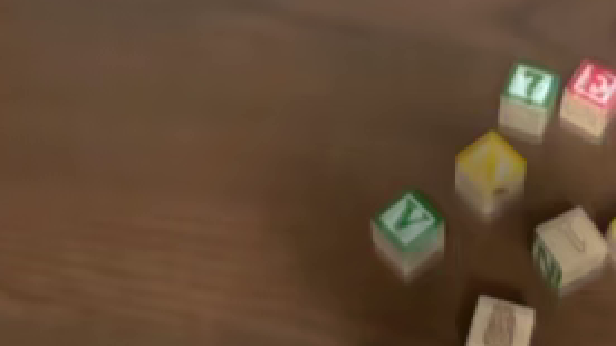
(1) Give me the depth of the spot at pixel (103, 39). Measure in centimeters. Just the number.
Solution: 54.1
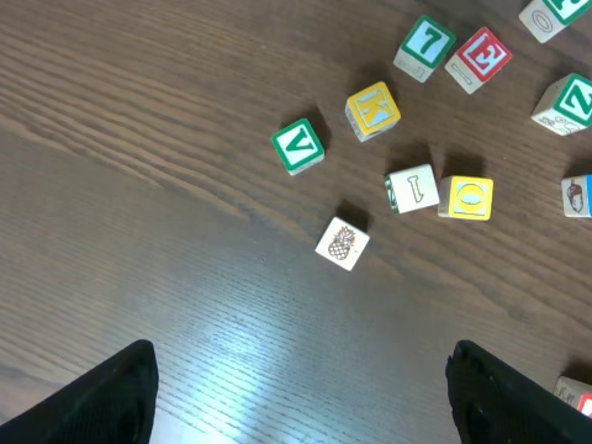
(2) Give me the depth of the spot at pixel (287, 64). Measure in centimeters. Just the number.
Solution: 32.2
